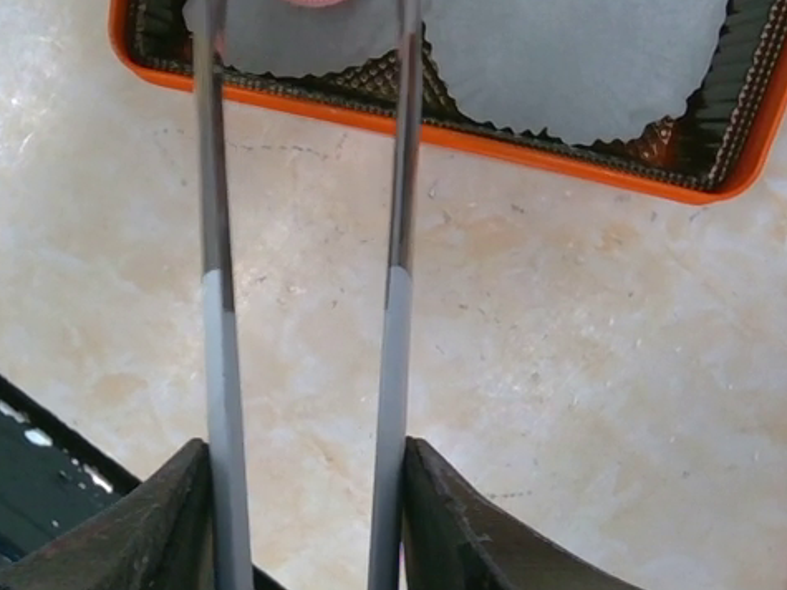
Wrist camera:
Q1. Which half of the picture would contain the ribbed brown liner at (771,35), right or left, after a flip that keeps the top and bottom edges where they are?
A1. Left

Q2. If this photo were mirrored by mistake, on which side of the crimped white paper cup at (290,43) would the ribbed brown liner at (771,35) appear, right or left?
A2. Left

